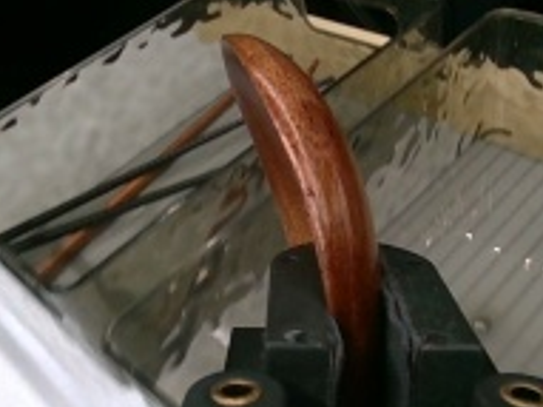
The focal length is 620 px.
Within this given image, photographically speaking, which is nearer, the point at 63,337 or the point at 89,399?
the point at 89,399

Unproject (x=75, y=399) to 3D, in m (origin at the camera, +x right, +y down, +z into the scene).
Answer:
(-0.094, 0.094, 0.292)

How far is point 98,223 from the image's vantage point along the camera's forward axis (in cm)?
37.4

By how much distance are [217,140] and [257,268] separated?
0.557 feet

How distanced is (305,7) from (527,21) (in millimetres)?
170

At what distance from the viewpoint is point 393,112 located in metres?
0.294

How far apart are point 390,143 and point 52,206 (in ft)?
0.716

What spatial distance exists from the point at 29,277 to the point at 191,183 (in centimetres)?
14.5

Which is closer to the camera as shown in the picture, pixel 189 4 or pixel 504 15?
pixel 504 15

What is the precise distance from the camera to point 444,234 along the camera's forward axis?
318 mm

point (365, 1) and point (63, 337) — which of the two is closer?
point (63, 337)

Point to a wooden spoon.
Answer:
[316, 186]

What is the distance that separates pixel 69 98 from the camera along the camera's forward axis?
14.93 inches

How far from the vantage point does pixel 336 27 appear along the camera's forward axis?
0.438m

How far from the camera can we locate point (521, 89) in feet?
1.111

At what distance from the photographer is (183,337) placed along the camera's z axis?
0.815ft

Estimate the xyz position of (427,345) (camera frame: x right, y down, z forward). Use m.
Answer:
(0.018, 0.016, 0.070)

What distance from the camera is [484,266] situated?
0.298 metres
